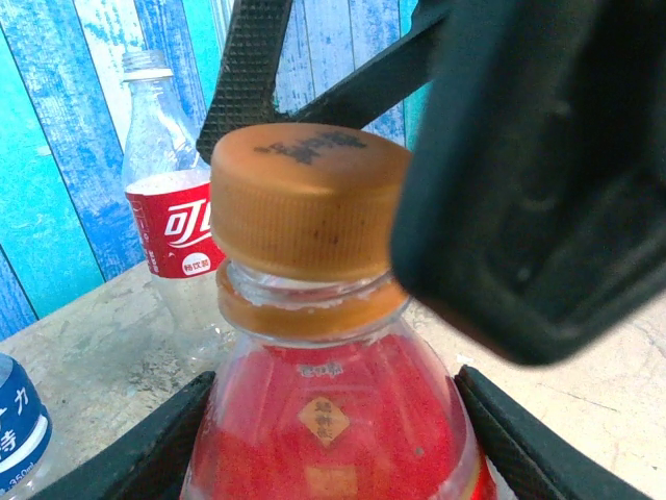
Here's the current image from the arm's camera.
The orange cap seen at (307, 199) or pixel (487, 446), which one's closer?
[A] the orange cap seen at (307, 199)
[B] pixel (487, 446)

[A] the orange cap seen at (307, 199)

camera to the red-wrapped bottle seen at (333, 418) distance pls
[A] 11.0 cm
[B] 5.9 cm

[B] 5.9 cm

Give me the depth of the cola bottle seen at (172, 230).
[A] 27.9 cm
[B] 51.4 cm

[A] 27.9 cm

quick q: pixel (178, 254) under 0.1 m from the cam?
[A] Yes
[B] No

[B] No

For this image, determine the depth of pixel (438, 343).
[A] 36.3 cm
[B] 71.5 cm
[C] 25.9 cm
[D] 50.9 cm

[A] 36.3 cm

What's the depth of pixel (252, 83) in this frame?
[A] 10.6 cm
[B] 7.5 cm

[B] 7.5 cm

